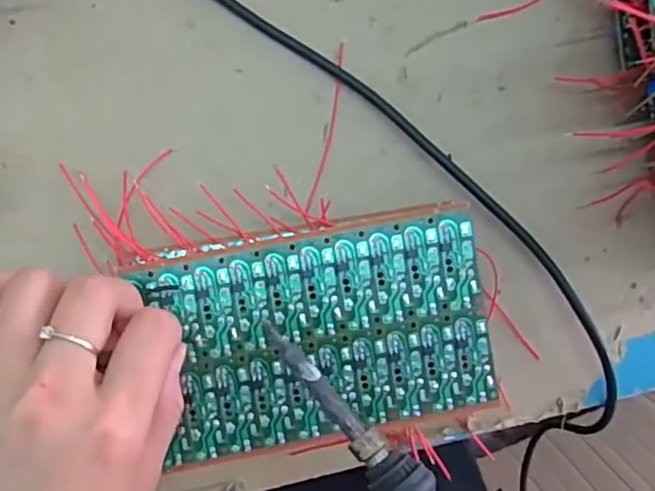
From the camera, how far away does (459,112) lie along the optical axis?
324mm

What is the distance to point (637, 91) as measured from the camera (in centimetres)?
30.5

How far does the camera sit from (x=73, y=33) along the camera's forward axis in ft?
1.000

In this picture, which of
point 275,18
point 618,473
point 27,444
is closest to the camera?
point 27,444

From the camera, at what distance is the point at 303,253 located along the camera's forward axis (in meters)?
0.288

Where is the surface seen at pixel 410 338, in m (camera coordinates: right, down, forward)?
(0.038, 0.044, 0.290)

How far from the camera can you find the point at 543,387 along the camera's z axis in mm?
322

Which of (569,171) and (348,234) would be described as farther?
(569,171)

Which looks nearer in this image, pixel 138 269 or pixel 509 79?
pixel 138 269

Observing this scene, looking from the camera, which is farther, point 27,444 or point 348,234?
point 348,234

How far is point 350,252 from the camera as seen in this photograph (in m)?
0.289

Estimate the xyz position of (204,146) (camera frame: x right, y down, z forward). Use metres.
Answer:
(-0.058, -0.045, 0.307)

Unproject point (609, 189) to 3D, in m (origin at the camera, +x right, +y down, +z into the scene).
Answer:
(0.141, -0.026, 0.330)

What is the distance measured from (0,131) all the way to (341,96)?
0.521 ft

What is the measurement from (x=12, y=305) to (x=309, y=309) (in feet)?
0.403

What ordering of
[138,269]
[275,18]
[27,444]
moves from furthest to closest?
1. [275,18]
2. [138,269]
3. [27,444]

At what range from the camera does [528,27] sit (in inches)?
12.90

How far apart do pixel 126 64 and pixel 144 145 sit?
37mm

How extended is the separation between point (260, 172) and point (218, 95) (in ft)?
0.132

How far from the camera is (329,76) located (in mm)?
316

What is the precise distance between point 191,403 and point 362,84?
17.0cm

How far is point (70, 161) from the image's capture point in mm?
301

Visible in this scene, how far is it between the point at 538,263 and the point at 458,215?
0.054m
